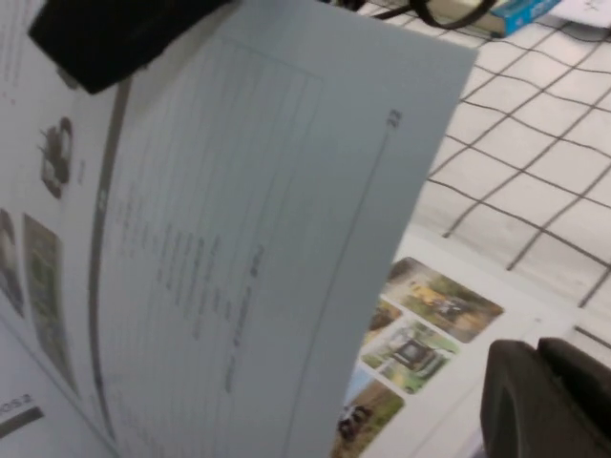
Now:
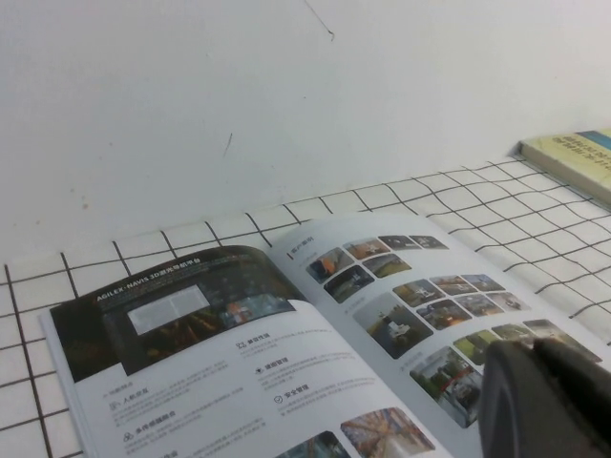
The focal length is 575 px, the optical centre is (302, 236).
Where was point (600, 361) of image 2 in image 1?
[496, 308]
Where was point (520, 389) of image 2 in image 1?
on the gripper
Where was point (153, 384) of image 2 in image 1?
out of view
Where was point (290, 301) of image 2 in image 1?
out of view
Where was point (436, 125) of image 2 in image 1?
out of view
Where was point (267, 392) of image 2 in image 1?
out of view
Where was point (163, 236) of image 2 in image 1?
out of view
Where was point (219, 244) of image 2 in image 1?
out of view
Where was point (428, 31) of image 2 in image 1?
out of view
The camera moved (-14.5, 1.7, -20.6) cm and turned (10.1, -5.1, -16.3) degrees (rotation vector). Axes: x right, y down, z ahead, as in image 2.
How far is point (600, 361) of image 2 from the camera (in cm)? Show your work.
Same point in image 1: (496, 308)
Lens distortion: small
Without the rotation = (496, 308) rotated by (-10.1, 5.1, 16.3) degrees = (520, 482)
Disparity in y = 482 - 361 = 121 px
Pixels from centre = 482 - 236 = 246 px
Depth = (focal length * move down - pixels from centre * move ahead) / disparity = (575 * 1.7 - 246 * (-20.6)) / 121 = (977.5 - (-5067.6)) / 121 = 6045.1 / 121 = 50.0 cm
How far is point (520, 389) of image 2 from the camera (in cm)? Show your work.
Same point in image 1: it moves with the camera, so can't triangulate
Depth ≈ 8.9 cm
